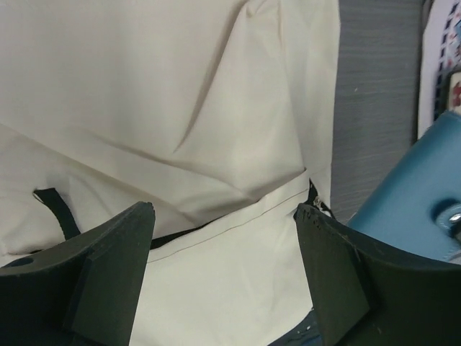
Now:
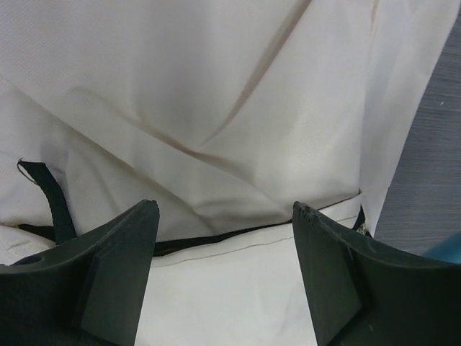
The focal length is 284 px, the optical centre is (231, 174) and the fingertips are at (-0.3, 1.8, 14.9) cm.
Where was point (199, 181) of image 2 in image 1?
[176, 183]
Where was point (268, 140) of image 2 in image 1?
[223, 141]
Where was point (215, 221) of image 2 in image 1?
[195, 215]
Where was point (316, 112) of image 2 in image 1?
[255, 114]
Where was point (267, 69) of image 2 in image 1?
[210, 87]
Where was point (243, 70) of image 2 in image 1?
[192, 91]
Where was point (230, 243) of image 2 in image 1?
[210, 229]
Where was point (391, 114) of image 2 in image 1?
[315, 105]
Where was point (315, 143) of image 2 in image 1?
[260, 138]
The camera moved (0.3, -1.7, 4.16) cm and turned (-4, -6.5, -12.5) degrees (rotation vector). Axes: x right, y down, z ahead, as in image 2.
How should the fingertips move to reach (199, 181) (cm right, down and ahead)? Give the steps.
Same point in image 1: (176, 183)
Lens distortion: small
With the camera's turn undone = (176, 183) rotated by (4, 6.5, 12.5) degrees = (210, 155)
Disparity in y = 155 - 181 = -26 px
Pixels from centre = 155 - 174 = -19 px
Depth = (focal length × move down - pixels from centre × move ahead) / disparity = (284 × (-1.7) - (-19) × 4.16) / (-26) = (-482.8 - (-79.04)) / (-26) = -403.76 / (-26) = 15.5 cm
Right of the camera = (x - centre x) × depth / focal length = (199 - 231) × 15.5 / 284 = -1.7 cm
Down from the camera = (y - centre y) × depth / focal length = (181 - 174) × 15.5 / 284 = 0.4 cm
From the fingertips = (right, down, depth) - fingertips = (-1.7, 0.4, 15.5) - (-0.3, 1.8, 14.9) = (-1.4, -1.4, 0.6) cm
Is that point where the fingertips would close? maybe
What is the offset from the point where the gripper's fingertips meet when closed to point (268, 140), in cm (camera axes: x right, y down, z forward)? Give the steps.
Same point in image 1: (223, 141)
Lens distortion: small
With the camera's turn undone = (223, 141) rotated by (4, 6.5, 12.5) degrees = (265, 123)
Disparity in y = 123 - 140 = -17 px
Pixels from centre = 123 - 174 = -51 px
Depth = (focal length × move down - pixels from centre × move ahead) / disparity = (284 × (-1.7) - (-51) × 4.16) / (-17) = (-482.8 - (-212.16)) / (-17) = -270.64 / (-17) = 15.9 cm
Right of the camera = (x - centre x) × depth / focal length = (268 - 231) × 15.9 / 284 = 2.1 cm
Down from the camera = (y - centre y) × depth / focal length = (140 - 174) × 15.9 / 284 = -1.9 cm
From the fingertips = (right, down, depth) - fingertips = (2.1, -1.9, 15.9) - (-0.3, 1.8, 14.9) = (2.4, -3.7, 1.0) cm
Is that point where the fingertips would close? no
